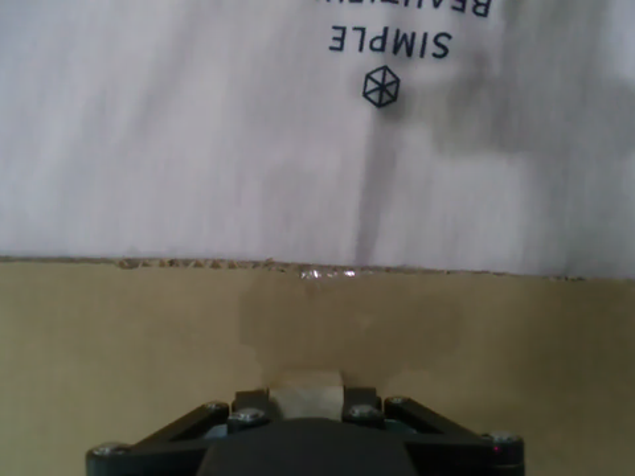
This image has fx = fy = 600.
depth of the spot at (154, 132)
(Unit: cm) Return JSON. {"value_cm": 27.4}
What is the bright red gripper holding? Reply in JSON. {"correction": "The gripper is black, not bright red.", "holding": "nothing clearly visible"}
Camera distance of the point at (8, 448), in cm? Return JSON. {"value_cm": 27.5}
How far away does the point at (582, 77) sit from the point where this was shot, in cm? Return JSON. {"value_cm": 26.3}
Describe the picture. A black gripper is over a tan cardboard surface, with whitish fabric printed with upside-down dark lettering and a small logo beyond the cardboard's edge.
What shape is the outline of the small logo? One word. Hexagon
